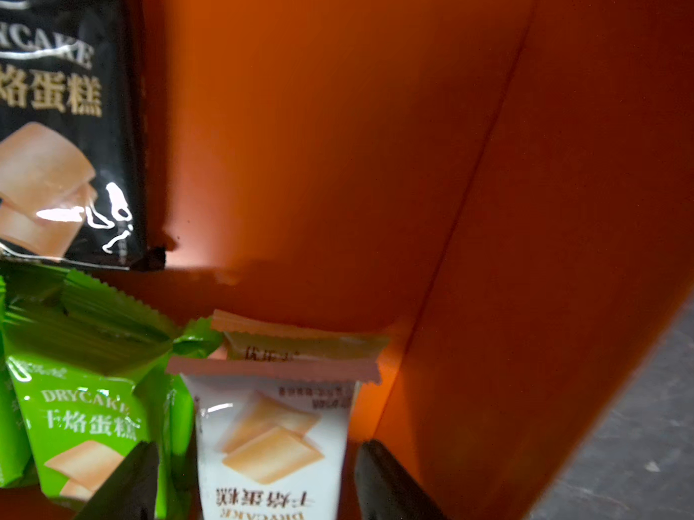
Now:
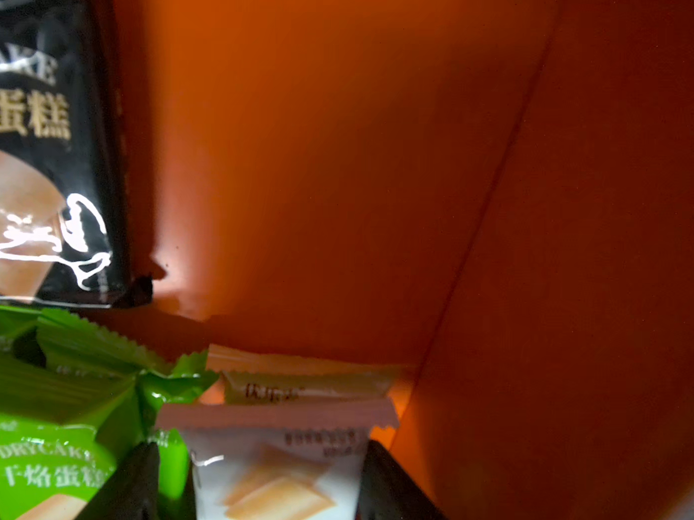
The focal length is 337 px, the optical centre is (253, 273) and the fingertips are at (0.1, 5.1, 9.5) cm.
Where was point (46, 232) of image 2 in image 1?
[75, 199]
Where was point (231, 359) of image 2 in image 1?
[233, 322]
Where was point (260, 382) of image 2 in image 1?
[258, 345]
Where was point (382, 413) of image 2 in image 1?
[366, 370]
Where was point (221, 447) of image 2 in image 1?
[221, 395]
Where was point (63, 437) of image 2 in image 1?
[104, 387]
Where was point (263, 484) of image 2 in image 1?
[259, 433]
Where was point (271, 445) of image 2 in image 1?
[266, 395]
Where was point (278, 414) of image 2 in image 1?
[273, 367]
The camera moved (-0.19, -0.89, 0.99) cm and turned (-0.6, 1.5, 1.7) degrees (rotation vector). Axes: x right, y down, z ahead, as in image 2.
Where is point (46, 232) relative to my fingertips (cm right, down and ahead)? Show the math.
Same point in image 1: (75, 199)
Lens distortion: small
Without the rotation = (75, 199) rotated by (0.6, -1.5, -1.7) degrees = (61, 200)
Shift in y = 200 - 232 = -32 px
Pixels from centre = 200 - 273 = -73 px
Depth = (focal length * move down - pixels from centre * move ahead) / shift = (337 * (-0.89) - (-73) * 0.99) / (-32) = (-299.93 - (-72.27)) / (-32) = -227.66 / (-32) = 7.1 cm
Right of the camera = (x - centre x) * depth / focal length = (46 - 253) * 7.1 / 337 = -4.4 cm
Down from the camera = (y - centre y) * depth / focal length = (232 - 273) * 7.1 / 337 = -0.9 cm
From the fingertips = (right, down, depth) - fingertips = (-4.4, -0.9, 7.1) - (0.1, 5.1, 9.5) = (-4.5, -6.0, -2.4) cm
If I closed now, would that point be between the fingertips? no
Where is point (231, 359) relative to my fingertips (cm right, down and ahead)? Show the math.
Same point in image 1: (233, 322)
Lens distortion: small
Without the rotation = (233, 322) rotated by (0.6, -1.5, -1.7) degrees = (226, 319)
Shift in y = 319 - 359 = -40 px
Pixels from centre = 319 - 273 = 46 px
Depth = (focal length * move down - pixels from centre * move ahead) / shift = (337 * (-0.89) - 46 * 0.99) / (-40) = (-299.93 - 45.54) / (-40) = -345.47 / (-40) = 8.6 cm
Right of the camera = (x - centre x) * depth / focal length = (231 - 253) * 8.6 / 337 = -0.6 cm
Down from the camera = (y - centre y) * depth / focal length = (359 - 273) * 8.6 / 337 = 2.2 cm
From the fingertips = (right, down, depth) - fingertips = (-0.6, 2.2, 8.6) - (0.1, 5.1, 9.5) = (-0.7, -2.9, -0.9) cm
If I closed now, would that point be between the fingertips? no
